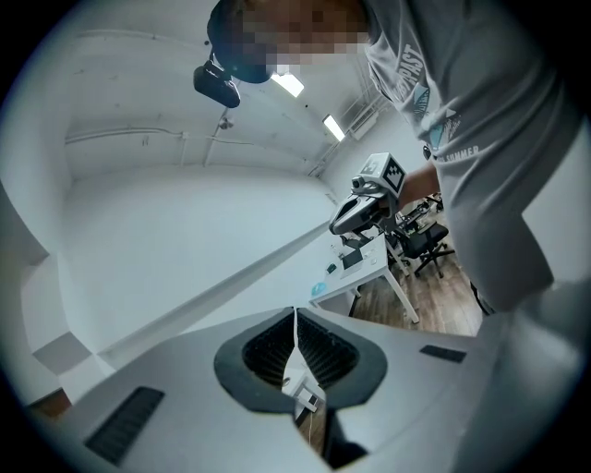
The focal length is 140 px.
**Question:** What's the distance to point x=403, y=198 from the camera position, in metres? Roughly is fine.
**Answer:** Point x=403, y=198 sits about 0.25 m away.

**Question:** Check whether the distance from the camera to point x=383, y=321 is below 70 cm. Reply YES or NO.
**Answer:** NO

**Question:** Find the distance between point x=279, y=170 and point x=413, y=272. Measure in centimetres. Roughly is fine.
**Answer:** Roughly 311 cm.

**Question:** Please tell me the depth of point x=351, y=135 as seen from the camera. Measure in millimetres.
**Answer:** The camera is 3309 mm from point x=351, y=135.

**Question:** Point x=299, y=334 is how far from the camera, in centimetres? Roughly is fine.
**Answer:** 9 cm or so.

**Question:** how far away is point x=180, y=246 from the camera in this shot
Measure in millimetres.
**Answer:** Looks like 903 mm.

